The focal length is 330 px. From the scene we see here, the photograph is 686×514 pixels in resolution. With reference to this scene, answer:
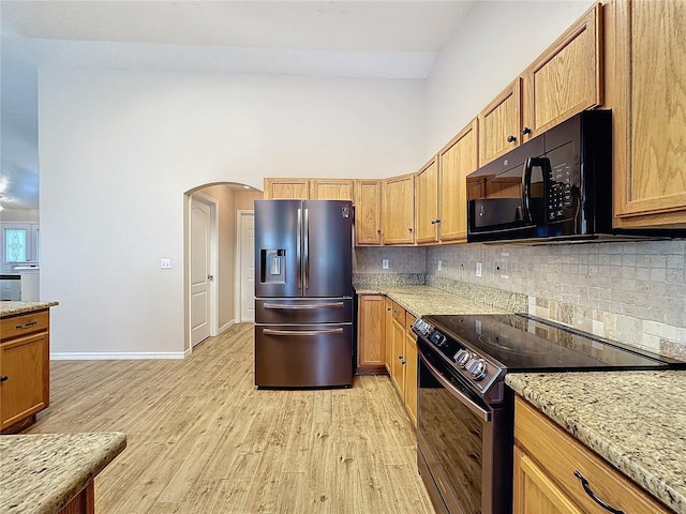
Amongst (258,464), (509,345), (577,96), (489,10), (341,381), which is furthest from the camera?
(341,381)

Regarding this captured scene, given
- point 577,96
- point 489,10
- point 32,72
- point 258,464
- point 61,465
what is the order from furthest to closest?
1. point 32,72
2. point 489,10
3. point 258,464
4. point 577,96
5. point 61,465

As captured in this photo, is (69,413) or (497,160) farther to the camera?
(69,413)

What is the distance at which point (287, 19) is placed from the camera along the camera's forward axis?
2.98 metres

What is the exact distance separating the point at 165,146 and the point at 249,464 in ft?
12.0

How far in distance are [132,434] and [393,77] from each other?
4413mm

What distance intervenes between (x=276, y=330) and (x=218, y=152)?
7.70ft

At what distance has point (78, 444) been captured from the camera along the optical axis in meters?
0.67

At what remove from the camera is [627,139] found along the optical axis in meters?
0.94

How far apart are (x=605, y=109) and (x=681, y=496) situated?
102 centimetres

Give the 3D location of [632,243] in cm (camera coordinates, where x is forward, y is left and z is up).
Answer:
(131, -116, 5)

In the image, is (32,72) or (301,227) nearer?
(301,227)

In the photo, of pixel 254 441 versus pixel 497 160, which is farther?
pixel 254 441

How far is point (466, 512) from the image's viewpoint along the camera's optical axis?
3.96 ft

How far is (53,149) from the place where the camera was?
155 inches

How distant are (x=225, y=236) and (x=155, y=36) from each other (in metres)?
2.92

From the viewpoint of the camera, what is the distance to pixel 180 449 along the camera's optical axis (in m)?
2.20

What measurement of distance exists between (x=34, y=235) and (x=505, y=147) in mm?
13231

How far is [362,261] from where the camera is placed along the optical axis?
4.05 m

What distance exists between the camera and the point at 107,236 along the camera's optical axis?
13.1 ft

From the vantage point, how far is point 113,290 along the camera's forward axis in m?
4.01

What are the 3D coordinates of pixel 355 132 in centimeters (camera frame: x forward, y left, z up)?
(405, -15, 154)

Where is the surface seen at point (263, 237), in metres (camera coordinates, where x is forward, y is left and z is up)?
(3.12, 0.76, 0.19)
